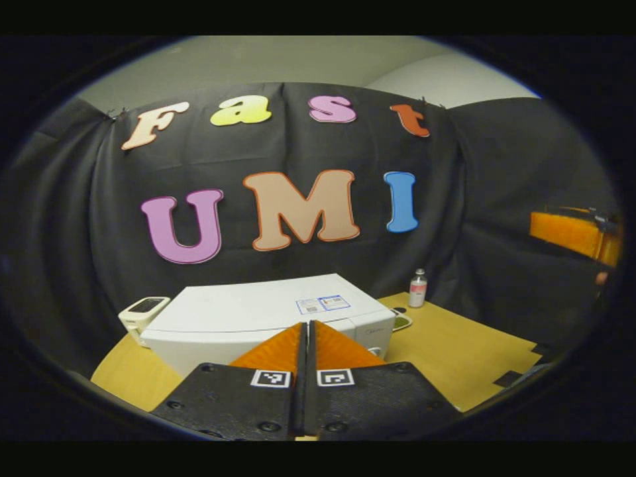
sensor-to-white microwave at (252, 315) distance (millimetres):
318
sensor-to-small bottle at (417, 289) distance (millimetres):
684
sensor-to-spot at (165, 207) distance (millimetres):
558
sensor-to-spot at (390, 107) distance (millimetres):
750
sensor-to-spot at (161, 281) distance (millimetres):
583
